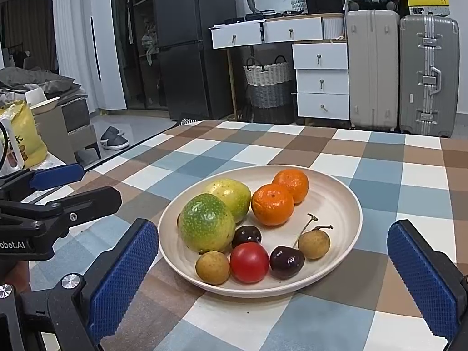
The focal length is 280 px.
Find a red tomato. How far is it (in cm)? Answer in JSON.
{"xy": [248, 258], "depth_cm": 19.8}
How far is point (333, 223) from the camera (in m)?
0.27
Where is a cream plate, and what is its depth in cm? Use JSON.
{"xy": [329, 198], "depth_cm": 30.0}
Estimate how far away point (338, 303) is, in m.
0.18
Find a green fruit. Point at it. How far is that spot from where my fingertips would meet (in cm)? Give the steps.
Where the fingertips would meet: pixel (275, 222), depth ≈ 12.9 cm
Green fruit: pixel (205, 219), depth ≈ 21.0 cm
Ahead = object depth - fingertip depth = 21.0 - 12.9 = 8.1 cm
Right of the fingertips ≈ -5.4 cm
Down from the fingertips ≈ 2.1 cm
Distance = √(ahead² + right² + down²) = √(8.1² + (-5.4)² + 2.1²) = 10.0 cm
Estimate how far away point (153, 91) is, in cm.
257.9
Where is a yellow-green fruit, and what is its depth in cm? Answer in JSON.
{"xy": [213, 266], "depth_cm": 19.4}
